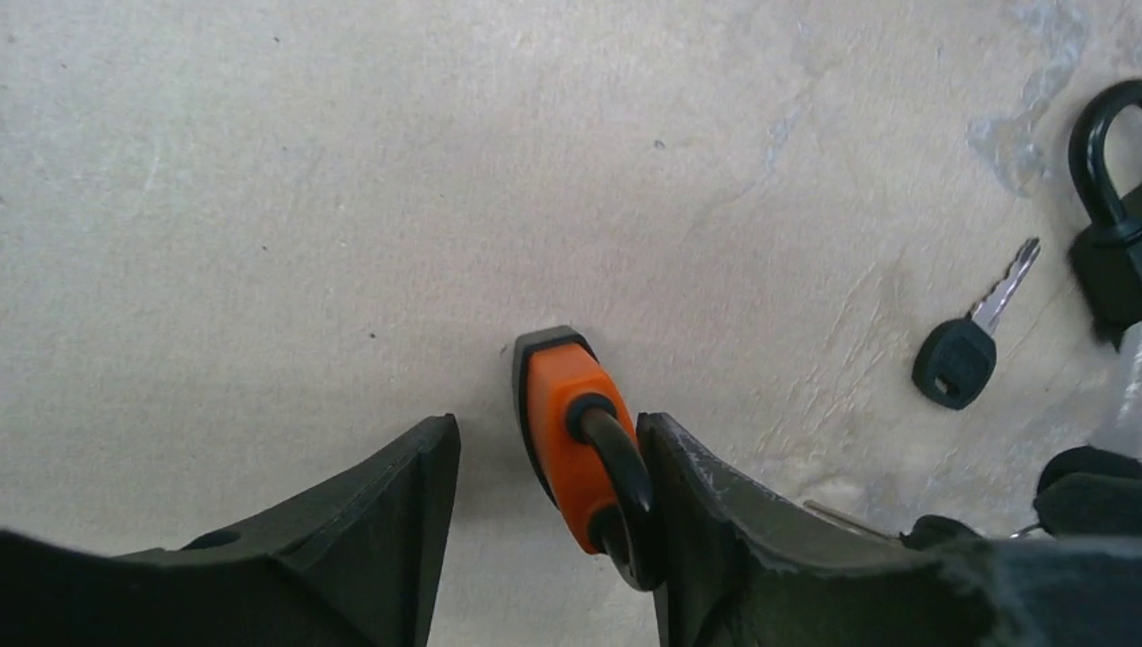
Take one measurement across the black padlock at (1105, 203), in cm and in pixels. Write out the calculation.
Real span ≈ 8.4 cm
Edge pixels: (1105, 90), (1105, 336)
Span in the image = 336 - 90 = 246 px
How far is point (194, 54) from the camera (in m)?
0.13
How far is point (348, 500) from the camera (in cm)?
8.8
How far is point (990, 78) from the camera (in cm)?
17.6
